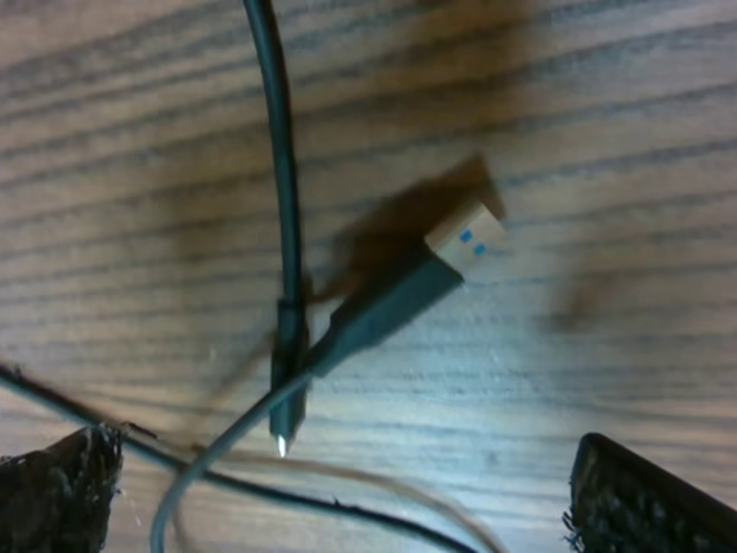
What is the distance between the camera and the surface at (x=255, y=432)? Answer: 143 millimetres.
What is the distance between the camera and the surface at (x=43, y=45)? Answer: 95 millimetres.
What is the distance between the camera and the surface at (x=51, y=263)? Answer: 122 millimetres.
